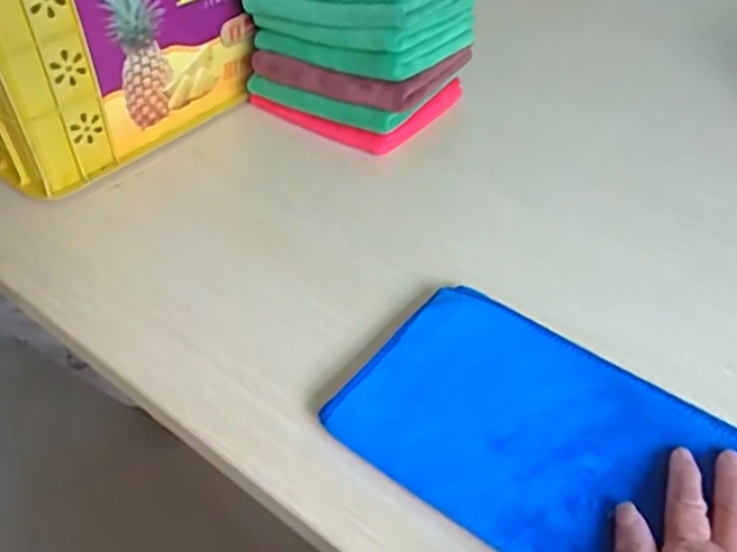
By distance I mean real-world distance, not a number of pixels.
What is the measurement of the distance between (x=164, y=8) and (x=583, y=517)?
56.6 centimetres

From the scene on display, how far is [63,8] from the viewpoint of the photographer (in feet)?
1.812

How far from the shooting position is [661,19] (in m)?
1.346

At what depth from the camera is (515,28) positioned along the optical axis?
1353 mm

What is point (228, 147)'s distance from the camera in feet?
2.305

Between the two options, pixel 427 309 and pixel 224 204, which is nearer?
pixel 427 309

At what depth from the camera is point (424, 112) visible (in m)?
0.716

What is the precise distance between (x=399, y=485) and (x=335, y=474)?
0.133 feet

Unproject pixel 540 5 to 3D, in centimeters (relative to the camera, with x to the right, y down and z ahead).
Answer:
(35.3, -55.6, 134.8)

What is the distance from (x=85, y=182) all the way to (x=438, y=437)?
429 mm

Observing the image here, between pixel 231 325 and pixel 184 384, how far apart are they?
0.059 meters

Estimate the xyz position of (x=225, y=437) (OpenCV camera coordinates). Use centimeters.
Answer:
(-9.5, 10.7, 43.6)

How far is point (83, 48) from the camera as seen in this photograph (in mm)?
585

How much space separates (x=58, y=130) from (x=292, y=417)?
1.174 feet

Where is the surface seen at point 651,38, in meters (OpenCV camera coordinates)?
(0.585, -0.492, 1.363)

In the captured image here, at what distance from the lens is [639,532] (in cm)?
35.5

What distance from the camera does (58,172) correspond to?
615 mm

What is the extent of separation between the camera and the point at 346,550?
0.375 metres

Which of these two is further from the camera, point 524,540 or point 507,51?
point 507,51

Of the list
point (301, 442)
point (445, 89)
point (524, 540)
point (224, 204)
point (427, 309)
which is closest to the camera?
point (524, 540)

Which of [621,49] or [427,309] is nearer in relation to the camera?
[427,309]

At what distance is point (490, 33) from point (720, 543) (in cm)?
118.6

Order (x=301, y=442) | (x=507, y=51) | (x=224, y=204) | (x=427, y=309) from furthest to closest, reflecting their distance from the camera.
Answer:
1. (x=507, y=51)
2. (x=224, y=204)
3. (x=427, y=309)
4. (x=301, y=442)
